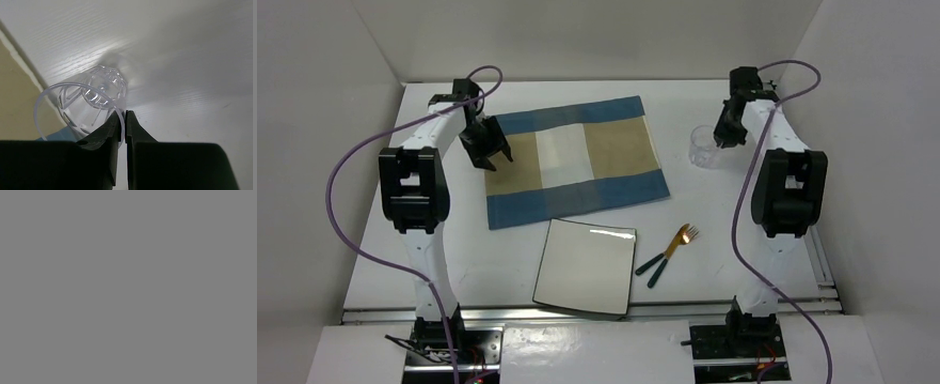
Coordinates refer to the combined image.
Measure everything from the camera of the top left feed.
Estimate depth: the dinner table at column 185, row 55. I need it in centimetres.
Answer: Somewhere near 18.7 cm.
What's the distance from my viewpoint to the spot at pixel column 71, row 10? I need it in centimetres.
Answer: Maybe 18.1 cm.
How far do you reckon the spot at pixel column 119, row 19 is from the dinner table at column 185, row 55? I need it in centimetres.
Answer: Close to 9.0 cm.
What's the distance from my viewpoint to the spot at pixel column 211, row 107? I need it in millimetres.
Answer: About 210 mm from the camera.
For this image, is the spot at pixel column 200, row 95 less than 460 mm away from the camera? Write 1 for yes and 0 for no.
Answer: 1
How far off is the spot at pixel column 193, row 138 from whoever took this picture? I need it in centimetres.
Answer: Looks like 23.4 cm.
